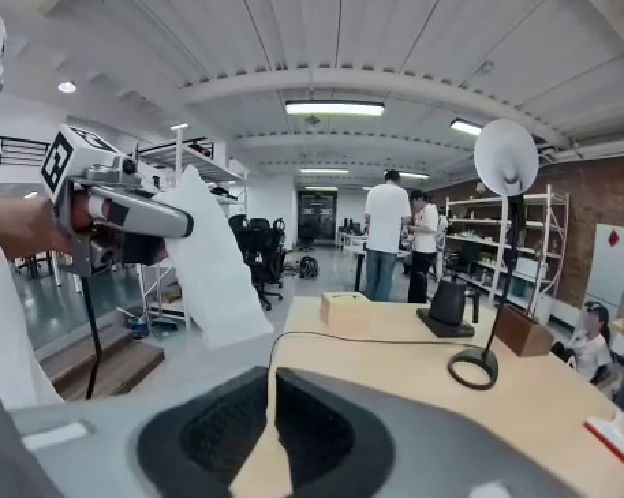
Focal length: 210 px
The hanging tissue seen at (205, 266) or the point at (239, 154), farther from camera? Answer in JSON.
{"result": "point at (239, 154)"}

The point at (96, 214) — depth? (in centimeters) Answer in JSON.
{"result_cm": 13}

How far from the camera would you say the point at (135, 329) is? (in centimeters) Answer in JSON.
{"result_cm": 145}

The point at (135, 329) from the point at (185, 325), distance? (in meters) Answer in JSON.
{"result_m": 0.51}

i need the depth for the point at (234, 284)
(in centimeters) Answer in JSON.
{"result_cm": 18}

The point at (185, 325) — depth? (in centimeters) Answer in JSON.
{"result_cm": 182}

